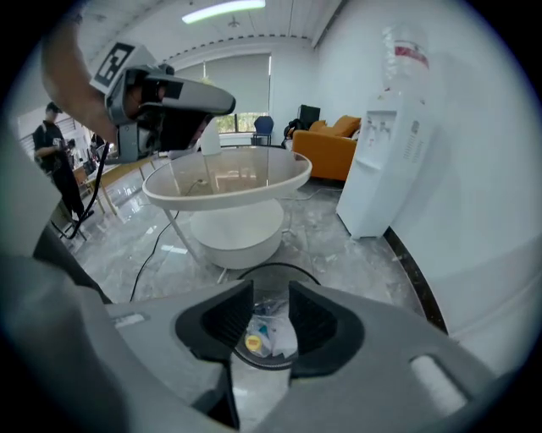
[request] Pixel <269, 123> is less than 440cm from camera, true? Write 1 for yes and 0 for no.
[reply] 1
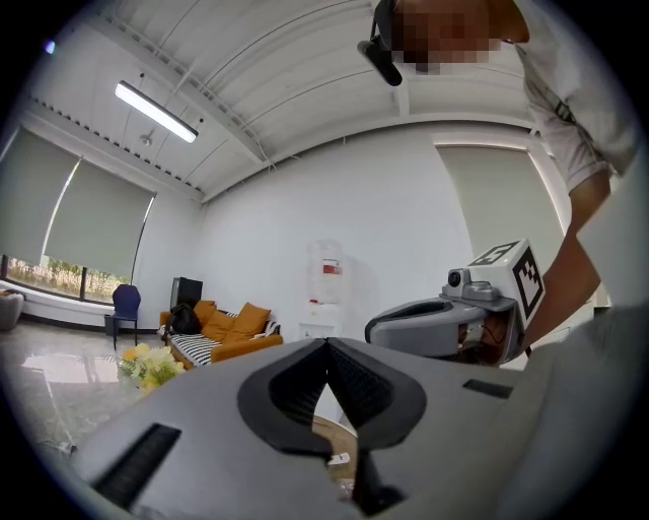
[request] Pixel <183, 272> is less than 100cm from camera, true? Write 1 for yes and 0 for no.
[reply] 0
